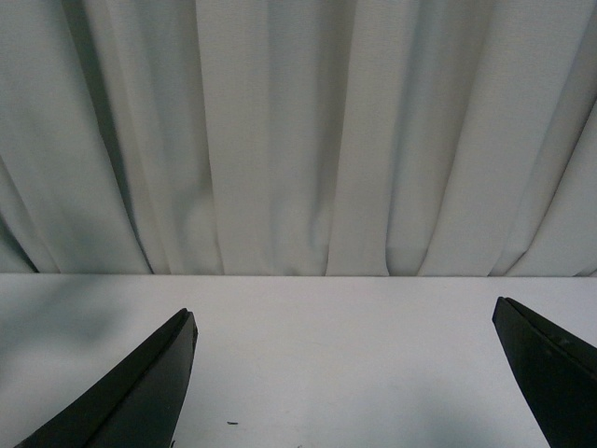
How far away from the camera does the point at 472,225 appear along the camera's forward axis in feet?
1.47

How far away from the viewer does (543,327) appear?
0.271ft

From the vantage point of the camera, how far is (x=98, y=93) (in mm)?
398

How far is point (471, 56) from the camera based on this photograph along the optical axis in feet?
1.18

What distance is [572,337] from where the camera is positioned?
7.9 cm

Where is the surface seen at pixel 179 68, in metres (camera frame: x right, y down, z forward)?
(-0.116, -0.156, 0.360)

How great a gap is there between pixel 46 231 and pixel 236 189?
26.5 centimetres

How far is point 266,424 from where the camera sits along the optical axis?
344 mm

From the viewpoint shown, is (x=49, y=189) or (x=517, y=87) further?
(x=49, y=189)

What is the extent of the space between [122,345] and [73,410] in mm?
407

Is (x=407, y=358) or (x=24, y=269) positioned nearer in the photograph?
(x=407, y=358)

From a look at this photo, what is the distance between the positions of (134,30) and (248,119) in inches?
4.89

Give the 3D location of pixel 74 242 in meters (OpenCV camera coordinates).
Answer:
(-0.297, 0.018, 0.488)

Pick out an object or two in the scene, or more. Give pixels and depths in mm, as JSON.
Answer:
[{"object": "pale curtain", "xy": [298, 131], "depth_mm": 386}]

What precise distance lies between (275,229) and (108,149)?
0.21 metres

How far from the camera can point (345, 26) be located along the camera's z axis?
33.7 cm

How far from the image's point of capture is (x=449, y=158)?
41.7 centimetres

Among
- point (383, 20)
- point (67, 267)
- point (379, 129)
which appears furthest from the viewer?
point (67, 267)
